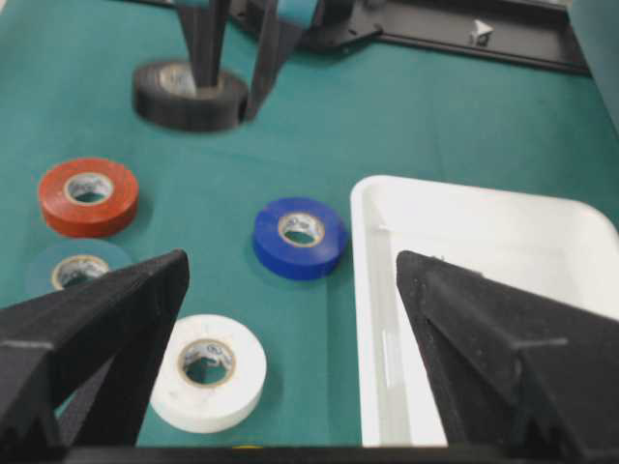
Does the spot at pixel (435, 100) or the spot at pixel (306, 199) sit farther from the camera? spot at pixel (435, 100)
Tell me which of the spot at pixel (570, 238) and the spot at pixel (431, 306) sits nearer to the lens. spot at pixel (431, 306)
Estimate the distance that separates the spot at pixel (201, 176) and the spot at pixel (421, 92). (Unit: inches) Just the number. 11.0
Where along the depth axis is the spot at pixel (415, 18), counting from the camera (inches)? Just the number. 31.0
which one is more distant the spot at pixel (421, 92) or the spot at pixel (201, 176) spot at pixel (421, 92)
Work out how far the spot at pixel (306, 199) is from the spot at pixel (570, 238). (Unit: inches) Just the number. 8.9
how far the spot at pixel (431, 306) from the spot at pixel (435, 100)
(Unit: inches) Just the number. 22.7
